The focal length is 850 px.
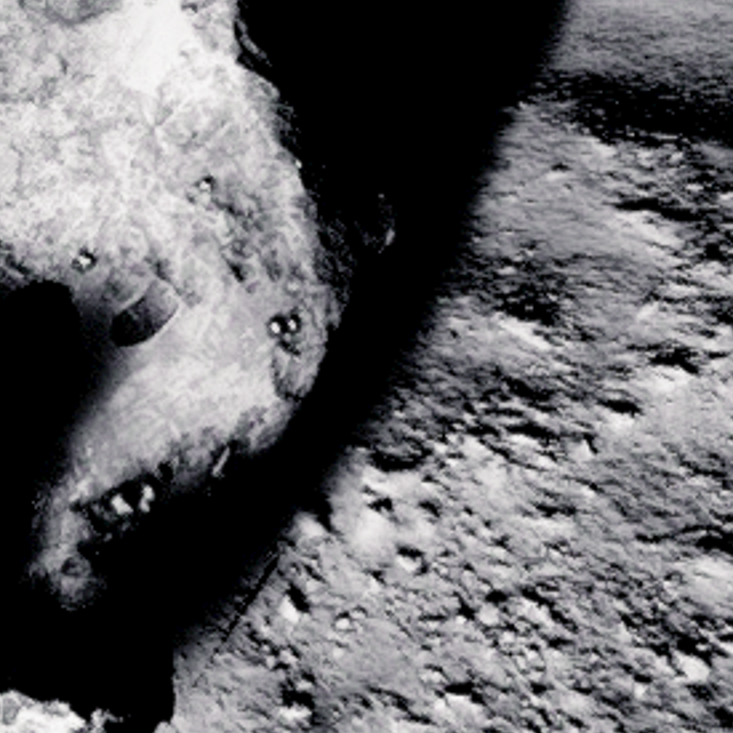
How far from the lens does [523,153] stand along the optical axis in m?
2.49

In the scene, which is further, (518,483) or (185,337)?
(518,483)

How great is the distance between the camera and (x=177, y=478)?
1702mm

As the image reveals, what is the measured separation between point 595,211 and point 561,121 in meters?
0.36

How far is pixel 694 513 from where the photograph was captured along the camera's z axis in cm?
188

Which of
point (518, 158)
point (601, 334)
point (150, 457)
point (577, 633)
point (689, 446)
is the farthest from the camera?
point (518, 158)

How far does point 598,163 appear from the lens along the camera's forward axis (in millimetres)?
2410

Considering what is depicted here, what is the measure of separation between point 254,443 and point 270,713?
50 centimetres

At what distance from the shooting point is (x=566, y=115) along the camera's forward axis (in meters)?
2.54

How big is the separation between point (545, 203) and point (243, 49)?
0.96 m

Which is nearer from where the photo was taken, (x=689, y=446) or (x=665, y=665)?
(x=665, y=665)

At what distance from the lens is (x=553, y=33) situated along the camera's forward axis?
2.75 meters

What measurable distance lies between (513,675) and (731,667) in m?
0.35

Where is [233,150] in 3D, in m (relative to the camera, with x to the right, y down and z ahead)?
(-0.28, -0.47, 1.78)

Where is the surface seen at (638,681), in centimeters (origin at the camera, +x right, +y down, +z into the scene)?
(44, 51, 174)

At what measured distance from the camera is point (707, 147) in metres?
2.36

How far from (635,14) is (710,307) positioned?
3.68ft

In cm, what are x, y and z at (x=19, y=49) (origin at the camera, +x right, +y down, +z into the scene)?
(-81, -75, 181)

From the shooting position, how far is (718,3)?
266cm

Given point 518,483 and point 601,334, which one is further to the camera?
point 601,334

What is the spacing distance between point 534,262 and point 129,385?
1123 millimetres

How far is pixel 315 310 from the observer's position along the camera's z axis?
185 cm

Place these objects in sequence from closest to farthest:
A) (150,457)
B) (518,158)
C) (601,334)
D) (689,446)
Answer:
(150,457) → (689,446) → (601,334) → (518,158)
